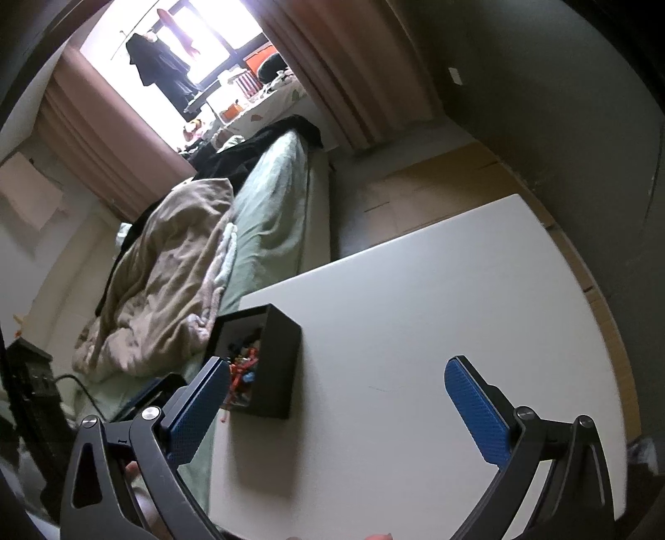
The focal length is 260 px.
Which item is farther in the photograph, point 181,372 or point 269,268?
point 269,268

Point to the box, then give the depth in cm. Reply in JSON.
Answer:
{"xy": [278, 361], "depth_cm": 25.4}

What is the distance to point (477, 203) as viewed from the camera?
806 mm

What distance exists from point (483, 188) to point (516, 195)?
2.425 feet

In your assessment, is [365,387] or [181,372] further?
[181,372]

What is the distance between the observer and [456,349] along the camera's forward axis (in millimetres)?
197

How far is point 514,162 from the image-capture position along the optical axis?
717 mm

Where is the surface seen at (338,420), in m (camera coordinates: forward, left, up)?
(0.216, -0.002, -0.125)

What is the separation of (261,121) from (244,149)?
56.0 centimetres

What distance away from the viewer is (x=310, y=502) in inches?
6.85

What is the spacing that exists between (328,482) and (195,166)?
6.408 ft

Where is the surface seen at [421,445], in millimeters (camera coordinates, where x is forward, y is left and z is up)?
(167, -68, -127)

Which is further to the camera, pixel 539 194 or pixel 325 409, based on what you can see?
pixel 539 194

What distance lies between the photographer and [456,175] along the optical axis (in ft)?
3.071

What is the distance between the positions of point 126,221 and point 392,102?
2.304 meters

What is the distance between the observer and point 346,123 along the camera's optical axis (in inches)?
48.83

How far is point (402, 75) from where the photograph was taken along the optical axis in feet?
3.318

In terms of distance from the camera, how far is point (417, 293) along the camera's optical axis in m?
0.250
